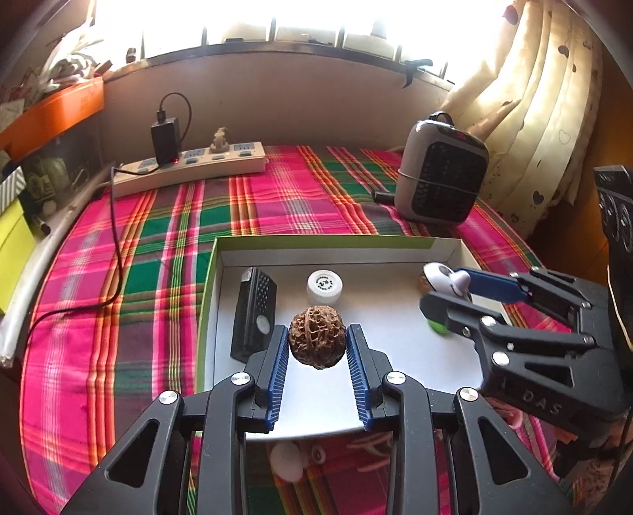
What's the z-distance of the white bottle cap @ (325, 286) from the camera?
18.2 centimeters
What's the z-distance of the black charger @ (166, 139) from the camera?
26.7 centimeters
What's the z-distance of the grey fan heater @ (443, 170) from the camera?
23.8 centimeters
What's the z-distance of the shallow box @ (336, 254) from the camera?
21.3 centimeters
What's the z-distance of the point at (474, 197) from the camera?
25.8 centimeters
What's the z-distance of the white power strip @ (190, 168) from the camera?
29.5 centimeters
